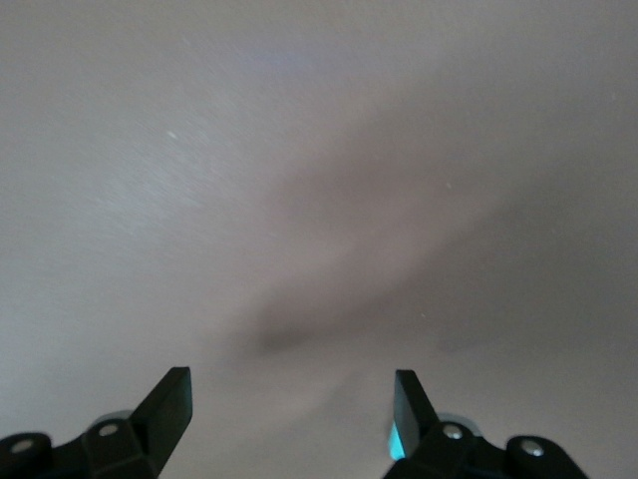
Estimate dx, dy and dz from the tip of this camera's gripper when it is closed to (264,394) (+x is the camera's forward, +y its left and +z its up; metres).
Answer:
(0.032, 0.018, -0.019)

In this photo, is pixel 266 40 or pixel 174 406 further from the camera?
pixel 266 40

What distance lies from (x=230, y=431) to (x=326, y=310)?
0.085 metres

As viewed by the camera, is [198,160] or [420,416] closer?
[420,416]

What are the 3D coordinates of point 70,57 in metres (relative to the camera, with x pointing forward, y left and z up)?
(0.166, 0.109, 0.080)

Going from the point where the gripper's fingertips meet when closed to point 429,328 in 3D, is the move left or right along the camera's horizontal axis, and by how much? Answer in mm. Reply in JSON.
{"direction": "right", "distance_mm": 63}

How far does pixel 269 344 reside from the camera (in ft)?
0.625

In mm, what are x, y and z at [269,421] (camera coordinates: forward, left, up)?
(199, 27, -94)

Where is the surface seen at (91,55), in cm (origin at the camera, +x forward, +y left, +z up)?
(16.6, 10.0, 8.1)

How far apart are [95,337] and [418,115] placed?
0.189 metres

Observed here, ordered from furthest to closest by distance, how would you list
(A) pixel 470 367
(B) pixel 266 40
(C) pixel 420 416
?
(A) pixel 470 367
(B) pixel 266 40
(C) pixel 420 416

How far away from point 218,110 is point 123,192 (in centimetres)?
5.9

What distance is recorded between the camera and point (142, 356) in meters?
0.194

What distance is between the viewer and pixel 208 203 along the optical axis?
0.580 ft

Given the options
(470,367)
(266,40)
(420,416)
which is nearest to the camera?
(420,416)

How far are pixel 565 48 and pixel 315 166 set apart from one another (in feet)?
0.377

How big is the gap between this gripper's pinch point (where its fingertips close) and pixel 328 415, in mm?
47

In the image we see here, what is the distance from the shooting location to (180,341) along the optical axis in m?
0.192

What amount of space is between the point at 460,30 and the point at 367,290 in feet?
0.391

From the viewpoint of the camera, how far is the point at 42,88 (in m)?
0.169

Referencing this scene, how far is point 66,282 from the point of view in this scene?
18.7 cm

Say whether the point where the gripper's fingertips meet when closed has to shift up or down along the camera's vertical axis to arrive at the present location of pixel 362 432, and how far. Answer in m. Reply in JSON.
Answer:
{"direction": "down", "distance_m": 0.040}

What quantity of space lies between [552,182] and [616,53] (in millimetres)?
56

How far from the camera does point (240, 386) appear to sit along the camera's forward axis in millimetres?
196

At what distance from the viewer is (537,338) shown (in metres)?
0.185

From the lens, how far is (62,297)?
0.189 metres

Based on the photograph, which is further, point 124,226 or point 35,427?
point 35,427
